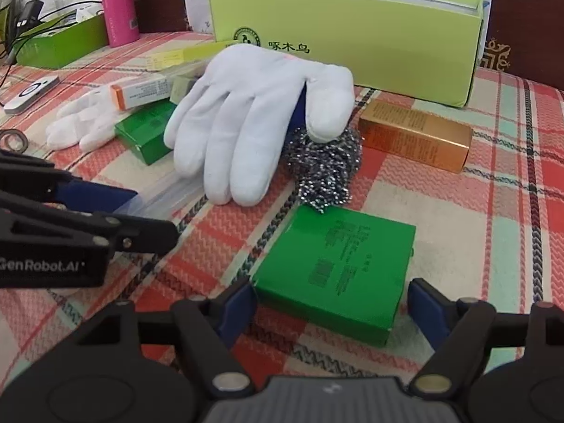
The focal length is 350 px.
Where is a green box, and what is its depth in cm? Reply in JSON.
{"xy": [335, 266], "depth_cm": 13.8}
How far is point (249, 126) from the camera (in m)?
0.184
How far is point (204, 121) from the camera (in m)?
0.198
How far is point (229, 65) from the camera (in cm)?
20.7
